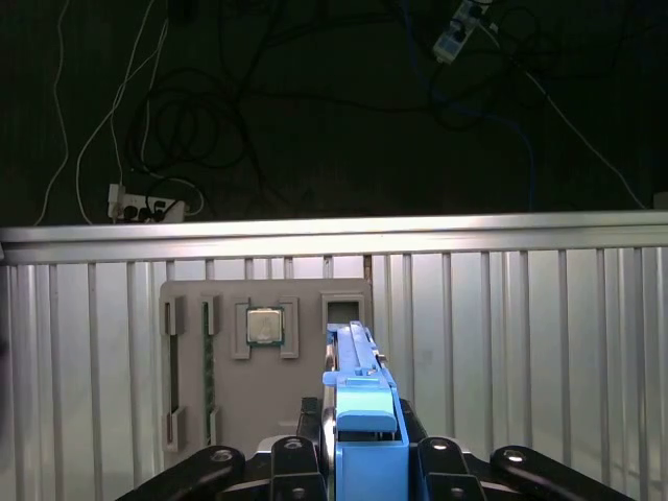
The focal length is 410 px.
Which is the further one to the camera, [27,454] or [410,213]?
[410,213]

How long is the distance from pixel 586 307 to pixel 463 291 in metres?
0.128

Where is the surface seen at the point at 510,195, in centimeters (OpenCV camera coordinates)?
(54.6, -18.5, 126.8)

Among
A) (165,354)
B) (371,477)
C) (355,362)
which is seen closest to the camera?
(371,477)

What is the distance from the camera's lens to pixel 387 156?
49.60 inches

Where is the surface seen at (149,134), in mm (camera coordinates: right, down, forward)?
(-565, -374, 1259)

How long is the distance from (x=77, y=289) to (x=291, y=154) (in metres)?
0.918

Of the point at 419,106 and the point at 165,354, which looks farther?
the point at 419,106

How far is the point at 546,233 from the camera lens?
1.377ft

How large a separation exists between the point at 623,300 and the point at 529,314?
0.100 meters

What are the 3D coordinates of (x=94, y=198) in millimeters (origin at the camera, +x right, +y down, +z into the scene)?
(-735, -175, 1257)

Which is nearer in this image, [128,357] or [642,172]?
[128,357]

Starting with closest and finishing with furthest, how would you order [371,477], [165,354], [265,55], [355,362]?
1. [371,477]
2. [355,362]
3. [165,354]
4. [265,55]

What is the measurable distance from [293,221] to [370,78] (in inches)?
38.94

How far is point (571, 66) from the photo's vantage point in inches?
49.72

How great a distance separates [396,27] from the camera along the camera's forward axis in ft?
4.105

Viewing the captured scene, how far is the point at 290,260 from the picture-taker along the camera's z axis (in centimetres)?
41.9

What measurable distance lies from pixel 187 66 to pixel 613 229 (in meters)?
1.246

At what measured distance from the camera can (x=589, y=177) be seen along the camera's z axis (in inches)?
50.03

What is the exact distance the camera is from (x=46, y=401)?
41.4 cm

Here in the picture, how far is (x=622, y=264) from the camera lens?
0.421 m

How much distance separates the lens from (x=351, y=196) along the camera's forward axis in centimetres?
126.0

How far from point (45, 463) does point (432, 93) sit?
125.3 cm
